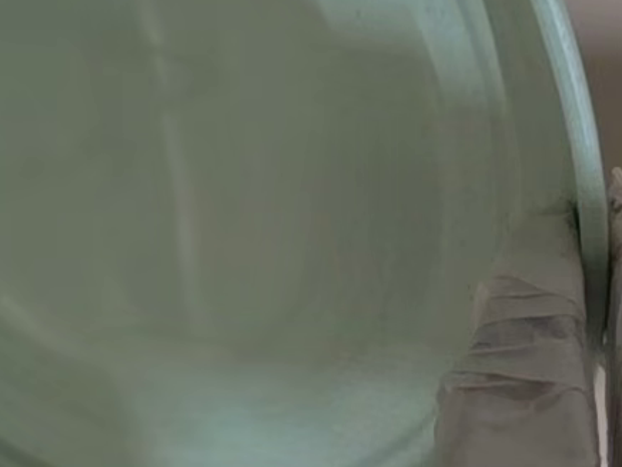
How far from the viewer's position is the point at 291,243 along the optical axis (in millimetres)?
196

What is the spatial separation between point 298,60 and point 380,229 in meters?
0.04

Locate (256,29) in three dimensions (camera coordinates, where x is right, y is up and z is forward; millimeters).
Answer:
(-9, 37, 176)

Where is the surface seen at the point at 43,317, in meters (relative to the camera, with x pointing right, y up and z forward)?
(-0.060, -0.020, 0.231)

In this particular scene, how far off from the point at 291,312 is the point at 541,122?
7.8cm

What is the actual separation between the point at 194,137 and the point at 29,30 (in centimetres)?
3.9

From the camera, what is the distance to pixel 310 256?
7.66 inches

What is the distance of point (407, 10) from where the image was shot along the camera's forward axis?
15.4 cm

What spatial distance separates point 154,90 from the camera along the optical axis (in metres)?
0.20

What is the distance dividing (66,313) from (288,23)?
96mm

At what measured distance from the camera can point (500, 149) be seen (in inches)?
6.13

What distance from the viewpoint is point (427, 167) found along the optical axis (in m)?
0.17

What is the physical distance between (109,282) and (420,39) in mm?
102

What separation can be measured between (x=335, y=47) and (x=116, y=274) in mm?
83

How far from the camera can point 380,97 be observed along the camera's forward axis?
16.8 cm

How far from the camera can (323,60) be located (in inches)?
6.73

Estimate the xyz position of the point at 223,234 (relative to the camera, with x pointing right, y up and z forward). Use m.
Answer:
(-0.017, -0.001, 0.205)

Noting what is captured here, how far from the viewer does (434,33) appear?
0.504 ft
